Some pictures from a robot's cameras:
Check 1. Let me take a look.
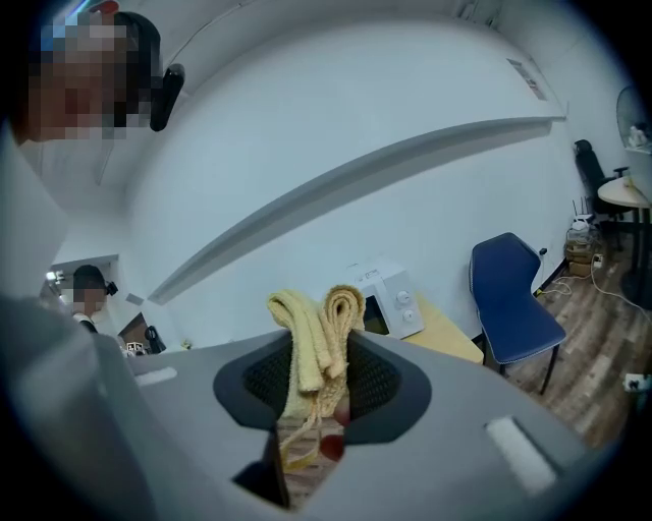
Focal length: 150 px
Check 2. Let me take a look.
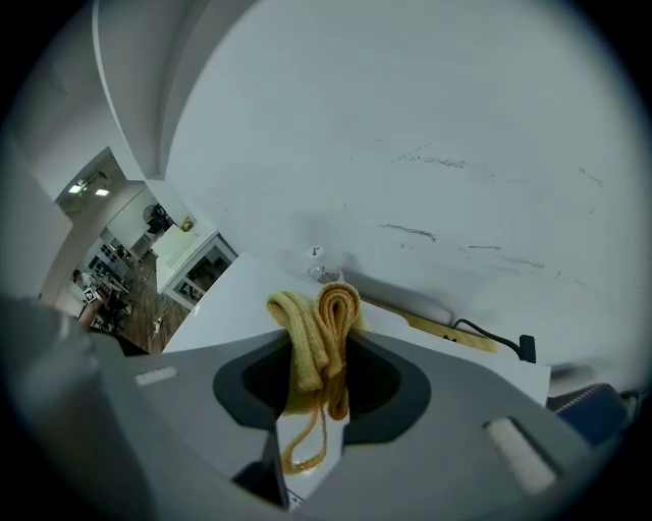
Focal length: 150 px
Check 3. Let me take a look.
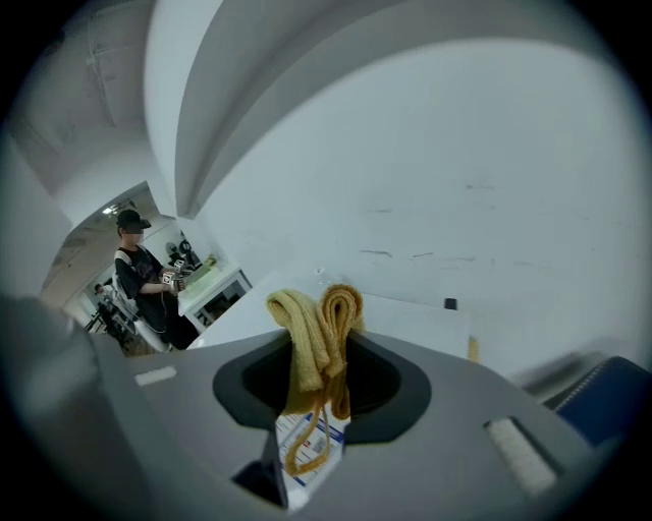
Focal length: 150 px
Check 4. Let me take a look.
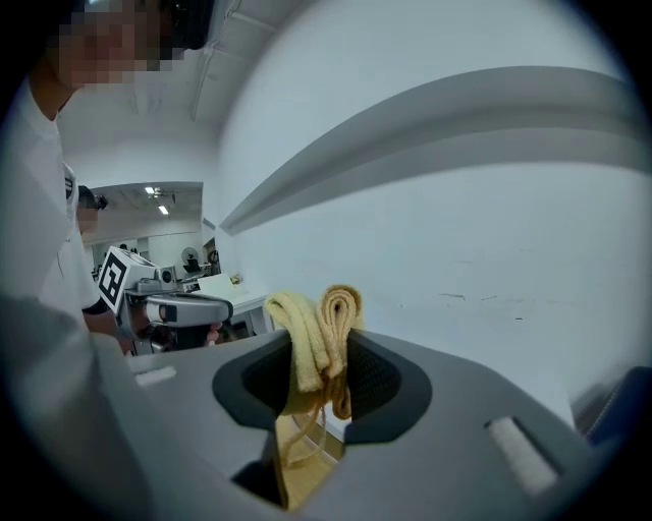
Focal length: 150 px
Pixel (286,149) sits 549 millimeters from the camera.
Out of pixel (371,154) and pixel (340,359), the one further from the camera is pixel (371,154).
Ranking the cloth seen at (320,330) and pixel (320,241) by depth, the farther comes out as pixel (320,241).
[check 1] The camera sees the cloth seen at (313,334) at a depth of 86 millimeters.
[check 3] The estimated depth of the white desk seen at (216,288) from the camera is 1095 millimeters.
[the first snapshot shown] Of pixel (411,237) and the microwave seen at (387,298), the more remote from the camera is pixel (411,237).
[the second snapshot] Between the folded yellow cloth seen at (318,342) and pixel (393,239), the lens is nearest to the folded yellow cloth seen at (318,342).
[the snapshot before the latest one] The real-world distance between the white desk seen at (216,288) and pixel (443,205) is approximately 1444 millimeters.
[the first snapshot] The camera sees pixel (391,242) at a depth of 848 millimeters.
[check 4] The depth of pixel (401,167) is 406 millimeters.
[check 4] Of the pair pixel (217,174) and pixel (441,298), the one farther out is pixel (217,174).
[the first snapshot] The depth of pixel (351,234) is 882 millimeters.
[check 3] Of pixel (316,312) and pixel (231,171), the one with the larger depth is pixel (231,171).
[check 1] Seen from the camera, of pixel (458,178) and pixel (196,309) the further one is pixel (196,309).
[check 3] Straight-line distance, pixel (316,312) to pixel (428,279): 305 millimeters.
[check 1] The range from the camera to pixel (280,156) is 742 millimeters.
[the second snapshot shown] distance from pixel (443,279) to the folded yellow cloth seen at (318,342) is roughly 243 millimeters
